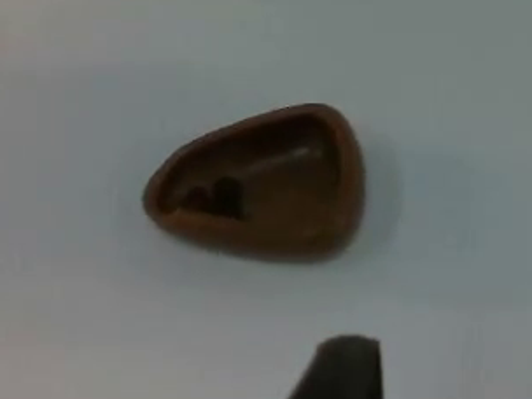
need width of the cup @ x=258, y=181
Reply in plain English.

It measures about 6.4 cm.

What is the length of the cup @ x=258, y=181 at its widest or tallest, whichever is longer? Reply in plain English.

Looks like 9.5 cm.

